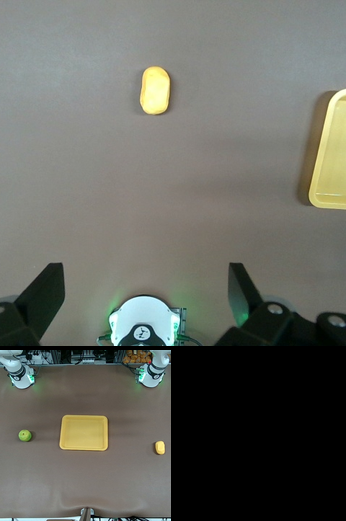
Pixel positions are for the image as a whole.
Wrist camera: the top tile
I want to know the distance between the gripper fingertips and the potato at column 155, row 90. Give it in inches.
17.2in
